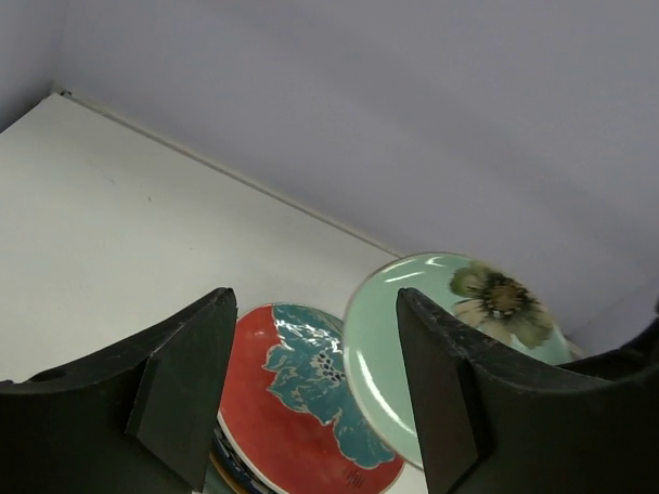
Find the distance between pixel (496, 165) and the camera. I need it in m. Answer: Around 0.734 m.
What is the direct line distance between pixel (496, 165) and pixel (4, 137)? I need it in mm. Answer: Estimated: 717 mm.
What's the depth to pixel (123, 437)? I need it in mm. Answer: That's 70 mm.
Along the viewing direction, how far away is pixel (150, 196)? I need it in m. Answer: About 0.566 m from the camera.
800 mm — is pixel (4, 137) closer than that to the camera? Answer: yes
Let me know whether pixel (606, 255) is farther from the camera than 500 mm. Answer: yes
